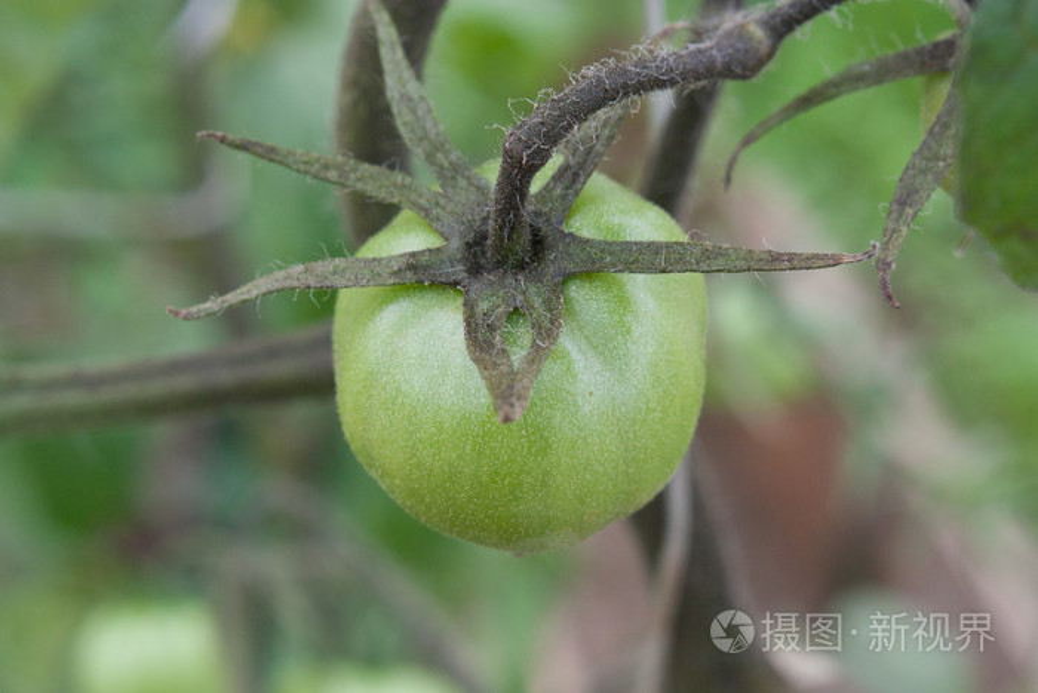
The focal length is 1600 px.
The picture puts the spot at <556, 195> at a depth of 6.9 inches.
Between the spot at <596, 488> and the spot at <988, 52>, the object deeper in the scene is the spot at <596, 488>.
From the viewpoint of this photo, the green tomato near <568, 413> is 6.6 inches away.
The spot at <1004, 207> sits 6.0 inches from the camera.
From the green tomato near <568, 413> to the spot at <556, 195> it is 1.0 inches.
